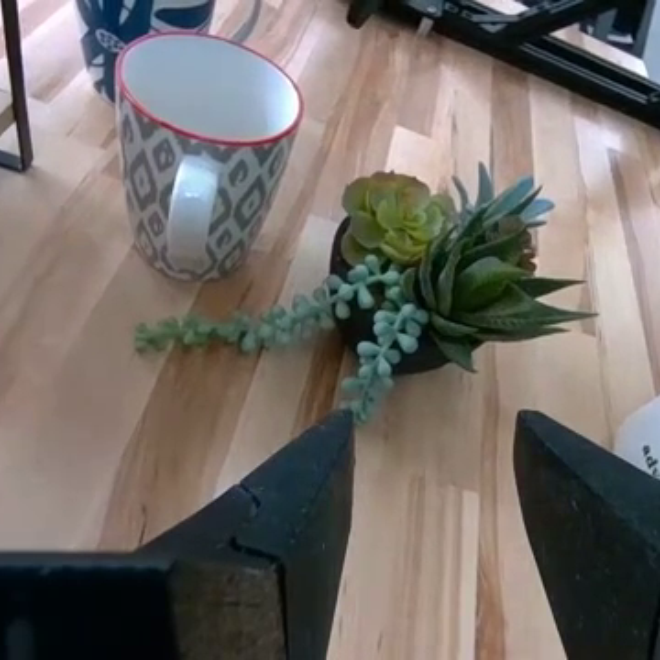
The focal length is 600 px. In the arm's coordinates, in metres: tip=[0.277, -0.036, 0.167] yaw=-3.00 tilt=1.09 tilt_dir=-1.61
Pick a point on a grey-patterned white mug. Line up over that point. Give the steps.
Grey-patterned white mug: at (208, 99)
Where the gripper would land: (270, 656)
Error right in the image ≈ -0.080 m
Error up in the image ≈ 0.237 m
Image right, in the arm's axes = (cos(yaw), sin(yaw)) = (cos(-3.00), sin(-3.00)) = (-0.990, -0.141)
Image up, in the arm's axes = (-sin(yaw), cos(yaw)) = (0.141, -0.990)
Move = error right · image right + error up · image up = -0.080 · (-0.990, -0.141) + 0.237 · (0.141, -0.990) = (0.113, -0.223) m
Goal = tip + move = (0.277, -0.036) + (0.113, -0.223) = (0.390, -0.259) m
Length of the move = √(0.113² + (-0.223)²) = 0.250 m
Lined up before the move (within 0.02 m)? 0.250 ≥ 0.02, so no
